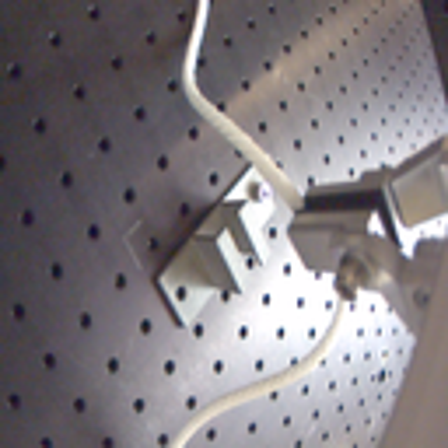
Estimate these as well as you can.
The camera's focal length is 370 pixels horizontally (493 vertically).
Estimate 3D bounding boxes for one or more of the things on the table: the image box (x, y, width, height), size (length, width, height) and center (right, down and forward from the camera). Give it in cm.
1. metal mounting bracket: [158, 168, 115, 158], [8.6, 4.0, 2.9], [0.6, 1.2, 21.4] cm

